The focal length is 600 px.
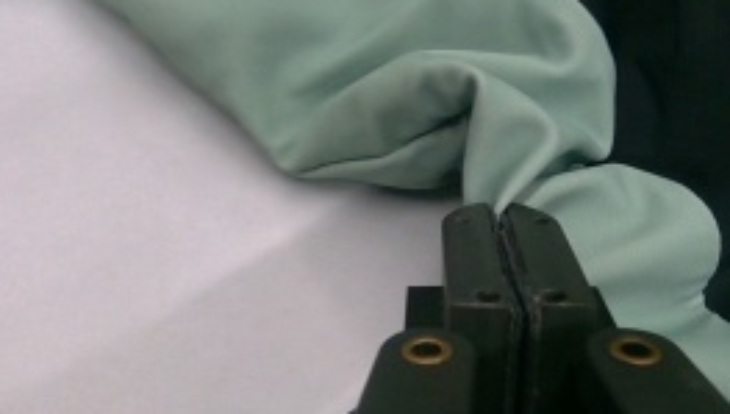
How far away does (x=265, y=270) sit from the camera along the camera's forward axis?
130 mm

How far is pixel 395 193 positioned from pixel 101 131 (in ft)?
0.22

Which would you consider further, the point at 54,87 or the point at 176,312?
the point at 54,87

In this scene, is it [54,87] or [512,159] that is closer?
[512,159]

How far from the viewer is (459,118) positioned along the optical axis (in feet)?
0.42

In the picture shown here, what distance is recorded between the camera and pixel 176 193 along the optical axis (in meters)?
0.14

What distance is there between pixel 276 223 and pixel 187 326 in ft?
0.09

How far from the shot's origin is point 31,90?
14.5 cm

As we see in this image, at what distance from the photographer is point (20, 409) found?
0.372 ft

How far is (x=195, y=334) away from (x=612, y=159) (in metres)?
0.11

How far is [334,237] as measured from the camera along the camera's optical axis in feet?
0.44

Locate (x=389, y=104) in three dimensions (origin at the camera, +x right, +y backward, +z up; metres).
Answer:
(0.005, -0.124, 0.021)

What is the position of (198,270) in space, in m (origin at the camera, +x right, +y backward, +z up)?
(-0.034, -0.129, -0.013)

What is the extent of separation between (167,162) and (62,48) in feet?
0.13

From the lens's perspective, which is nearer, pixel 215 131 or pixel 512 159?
pixel 512 159

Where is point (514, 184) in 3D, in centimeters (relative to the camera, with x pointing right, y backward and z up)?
(2.9, -11.5, 0.4)

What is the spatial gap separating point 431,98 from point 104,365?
8.1cm

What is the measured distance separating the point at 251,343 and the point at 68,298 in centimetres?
3.6

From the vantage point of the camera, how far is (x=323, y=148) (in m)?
0.14

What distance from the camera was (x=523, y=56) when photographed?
133mm

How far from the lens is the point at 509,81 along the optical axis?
0.403 feet
